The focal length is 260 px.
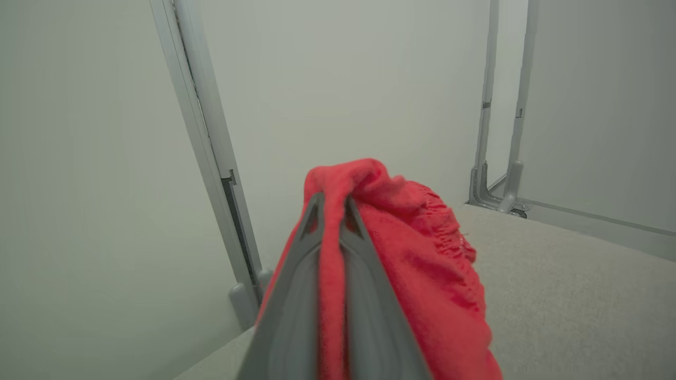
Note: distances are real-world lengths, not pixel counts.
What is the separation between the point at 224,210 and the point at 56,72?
32.0 cm

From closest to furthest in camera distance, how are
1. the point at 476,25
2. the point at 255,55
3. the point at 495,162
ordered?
the point at 255,55
the point at 476,25
the point at 495,162

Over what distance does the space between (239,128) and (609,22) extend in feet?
3.03

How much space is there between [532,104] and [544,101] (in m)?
0.03

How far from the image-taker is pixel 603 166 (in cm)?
70.8

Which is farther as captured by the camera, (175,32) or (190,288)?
(190,288)

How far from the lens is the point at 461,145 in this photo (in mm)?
1025

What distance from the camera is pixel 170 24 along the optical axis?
39.4 centimetres

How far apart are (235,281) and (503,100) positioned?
4.003 feet

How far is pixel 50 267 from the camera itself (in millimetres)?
366

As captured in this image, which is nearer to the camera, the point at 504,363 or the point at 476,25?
the point at 504,363

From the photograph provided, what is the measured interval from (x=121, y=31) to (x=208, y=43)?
12.0cm

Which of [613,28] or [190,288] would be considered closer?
[190,288]

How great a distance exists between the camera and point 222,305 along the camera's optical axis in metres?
0.56

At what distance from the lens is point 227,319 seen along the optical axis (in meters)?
0.58

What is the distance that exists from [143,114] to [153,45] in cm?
10.8

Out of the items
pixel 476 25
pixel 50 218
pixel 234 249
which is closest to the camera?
pixel 50 218

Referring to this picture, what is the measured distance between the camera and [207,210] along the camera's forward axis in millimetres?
496

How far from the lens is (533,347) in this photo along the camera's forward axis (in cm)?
25.8

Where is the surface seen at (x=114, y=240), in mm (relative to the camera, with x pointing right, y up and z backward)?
(-364, -96, -411)

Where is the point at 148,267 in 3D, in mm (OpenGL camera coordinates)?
(-337, -153, -452)

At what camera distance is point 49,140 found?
33.7 cm

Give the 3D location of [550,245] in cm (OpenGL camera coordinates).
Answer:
(34.3, -10.2, -40.4)
